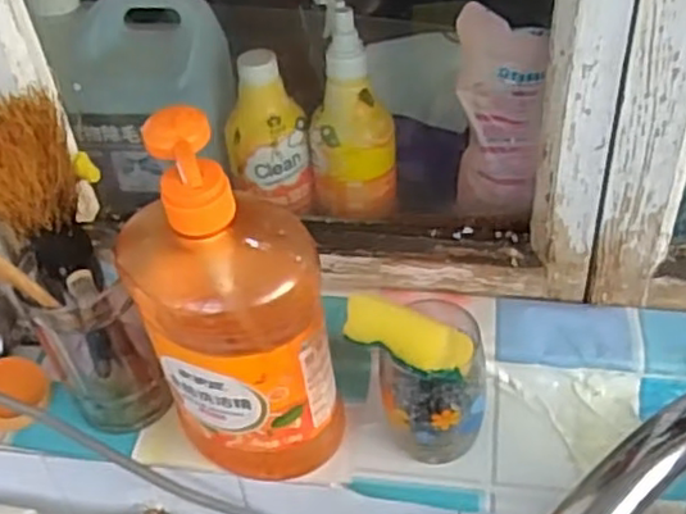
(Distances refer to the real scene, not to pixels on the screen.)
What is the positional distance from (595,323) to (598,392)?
0.158ft

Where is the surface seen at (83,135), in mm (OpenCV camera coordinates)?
(-195, -92, 615)

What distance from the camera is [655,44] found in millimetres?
460

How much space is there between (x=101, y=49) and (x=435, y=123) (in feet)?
0.912

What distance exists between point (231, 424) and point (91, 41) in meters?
0.317

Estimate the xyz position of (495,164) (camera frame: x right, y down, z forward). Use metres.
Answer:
(0.113, -0.068, 0.608)

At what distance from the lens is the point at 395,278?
61.9 centimetres

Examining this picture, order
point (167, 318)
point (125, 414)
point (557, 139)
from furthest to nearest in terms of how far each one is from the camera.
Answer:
1. point (125, 414)
2. point (557, 139)
3. point (167, 318)

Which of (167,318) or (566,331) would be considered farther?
(566,331)

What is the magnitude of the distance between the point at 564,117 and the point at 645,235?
0.351 ft

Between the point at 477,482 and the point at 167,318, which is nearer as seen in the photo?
the point at 167,318

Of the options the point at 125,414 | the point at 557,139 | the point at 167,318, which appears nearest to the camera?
the point at 167,318

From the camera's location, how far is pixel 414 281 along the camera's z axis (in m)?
0.618

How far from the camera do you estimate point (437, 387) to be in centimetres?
50.0

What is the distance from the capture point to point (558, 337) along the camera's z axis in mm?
579

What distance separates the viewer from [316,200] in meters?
0.662

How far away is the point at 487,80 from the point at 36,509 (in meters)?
0.465

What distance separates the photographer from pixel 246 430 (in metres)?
0.508

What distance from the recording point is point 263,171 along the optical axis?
2.061 ft

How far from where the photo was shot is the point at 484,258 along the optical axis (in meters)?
0.598

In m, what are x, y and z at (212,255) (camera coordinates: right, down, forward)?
(-0.073, -0.001, 0.457)

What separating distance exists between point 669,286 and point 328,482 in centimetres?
27.2

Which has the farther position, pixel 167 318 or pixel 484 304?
pixel 484 304
